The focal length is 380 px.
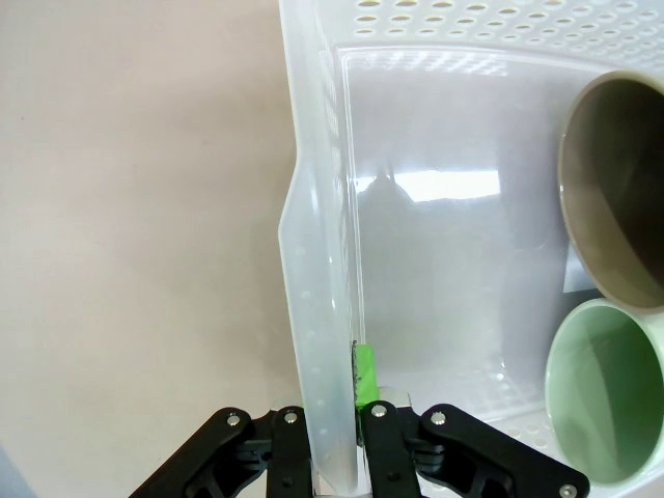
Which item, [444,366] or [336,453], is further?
[444,366]

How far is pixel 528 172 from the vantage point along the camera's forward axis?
15.6cm

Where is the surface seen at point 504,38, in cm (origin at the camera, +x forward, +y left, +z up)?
(12.7, -7.6, 9.2)

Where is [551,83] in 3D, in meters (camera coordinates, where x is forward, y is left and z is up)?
(0.145, -0.110, 0.084)

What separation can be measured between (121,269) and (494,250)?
175mm

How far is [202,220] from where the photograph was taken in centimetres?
15.9

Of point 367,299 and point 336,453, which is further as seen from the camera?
point 367,299

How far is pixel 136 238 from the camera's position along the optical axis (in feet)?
0.516

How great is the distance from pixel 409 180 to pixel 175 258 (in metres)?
0.109

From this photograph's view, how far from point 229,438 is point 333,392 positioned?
0.031 m

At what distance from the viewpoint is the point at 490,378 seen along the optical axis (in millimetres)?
183

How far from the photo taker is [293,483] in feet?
0.249

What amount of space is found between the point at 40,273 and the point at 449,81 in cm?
21.6

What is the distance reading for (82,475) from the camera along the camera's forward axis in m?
0.191

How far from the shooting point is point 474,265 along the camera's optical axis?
165 millimetres

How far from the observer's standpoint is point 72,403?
176mm

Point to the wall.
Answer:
(322, 260)
